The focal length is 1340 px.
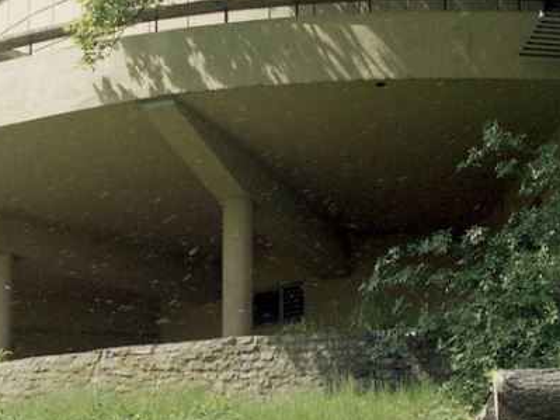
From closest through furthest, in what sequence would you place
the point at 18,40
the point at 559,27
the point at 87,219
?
the point at 559,27 < the point at 18,40 < the point at 87,219

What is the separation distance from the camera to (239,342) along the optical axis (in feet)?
59.7

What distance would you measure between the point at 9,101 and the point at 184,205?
15.2 ft

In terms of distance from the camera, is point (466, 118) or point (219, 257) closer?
point (466, 118)

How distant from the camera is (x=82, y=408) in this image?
1591 cm

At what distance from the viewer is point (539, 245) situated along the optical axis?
49.6 feet

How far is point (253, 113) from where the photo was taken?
762 inches

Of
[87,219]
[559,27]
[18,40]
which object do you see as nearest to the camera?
[559,27]

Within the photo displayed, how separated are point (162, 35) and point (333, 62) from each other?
2.56 metres

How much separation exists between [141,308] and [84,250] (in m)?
5.74

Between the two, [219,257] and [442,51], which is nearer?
[442,51]

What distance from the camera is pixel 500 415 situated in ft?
26.7

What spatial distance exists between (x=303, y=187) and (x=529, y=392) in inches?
583

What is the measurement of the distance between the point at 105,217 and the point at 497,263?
1081 cm

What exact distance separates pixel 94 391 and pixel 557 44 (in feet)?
25.2

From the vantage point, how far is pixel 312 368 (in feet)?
57.4

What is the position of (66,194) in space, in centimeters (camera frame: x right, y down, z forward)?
(-358, -25, 2322)

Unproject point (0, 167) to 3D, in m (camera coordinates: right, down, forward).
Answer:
(-4.40, -0.66, 21.87)

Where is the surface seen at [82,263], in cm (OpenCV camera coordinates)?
(-383, 105, 2668)

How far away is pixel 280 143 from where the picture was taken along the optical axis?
67.6 ft

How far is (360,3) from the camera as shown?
68.2ft

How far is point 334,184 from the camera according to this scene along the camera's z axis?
22579 mm
